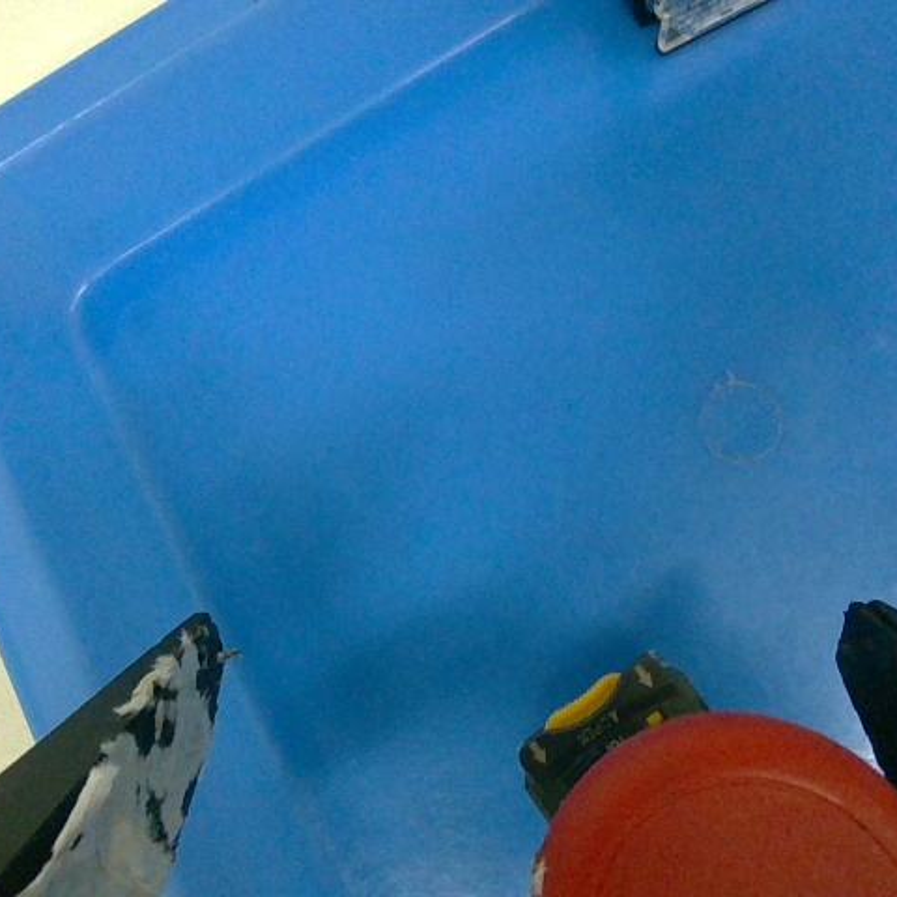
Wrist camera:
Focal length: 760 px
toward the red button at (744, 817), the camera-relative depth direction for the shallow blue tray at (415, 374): closer
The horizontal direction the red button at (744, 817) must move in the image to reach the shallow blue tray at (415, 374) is left.
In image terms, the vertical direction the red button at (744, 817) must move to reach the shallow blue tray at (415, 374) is up.
